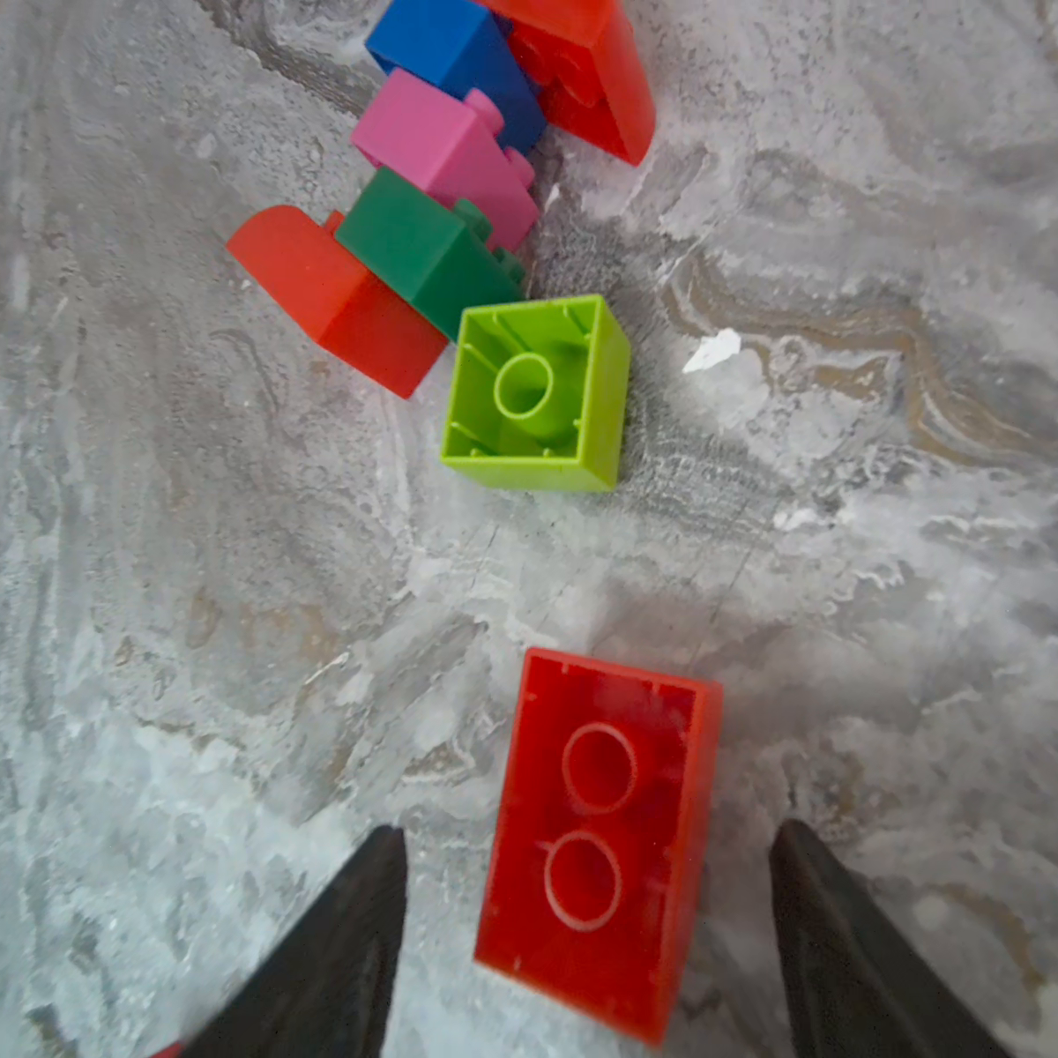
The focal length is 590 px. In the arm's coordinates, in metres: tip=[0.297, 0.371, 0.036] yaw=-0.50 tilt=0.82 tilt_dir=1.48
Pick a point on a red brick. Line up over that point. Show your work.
Red brick: pixel (599, 841)
Spot straight below the gripper: (598, 859)
Gap right in the image: about 0.001 m
Gap up in the image: about 0.003 m
Image right, in the arm's axes = (cos(yaw), sin(yaw)) = (cos(-0.50), sin(-0.50)) = (0.878, -0.479)
Image up, in the arm's axes = (-sin(yaw), cos(yaw)) = (0.479, 0.878)
Move = gap right * image right + gap up * image up = 0.001 * (0.878, -0.479) + 0.003 * (0.479, 0.878) = (0.002, 0.002) m
Goal = tip + move = (0.297, 0.371) + (0.002, 0.002) = (0.299, 0.373) m
Length of the move = sqrt(0.002^2 + 0.002^2) = 0.003 m
Lined up already (within 0.02 m)? 0.003 < 0.02, so yes
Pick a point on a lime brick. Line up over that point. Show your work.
Lime brick: pixel (535, 394)
Spot straight below the gripper: (598, 859)
Gap right in the image: about -0.015 m
Gap up in the image: about 0.080 m
Image right, in the arm's axes = (cos(yaw), sin(yaw)) = (cos(-0.50), sin(-0.50)) = (0.878, -0.479)
Image up, in the arm's axes = (-sin(yaw), cos(yaw)) = (0.479, 0.878)
Move = gap right * image right + gap up * image up = -0.015 * (0.878, -0.479) + 0.080 * (0.479, 0.878) = (0.025, 0.077) m
Goal = tip + move = (0.297, 0.371) + (0.025, 0.077) = (0.322, 0.448) m
Length of the move = sqrt(0.025^2 + 0.077^2) = 0.081 m
Lined up already (within 0.02 m)? 0.081 >= 0.02, so no
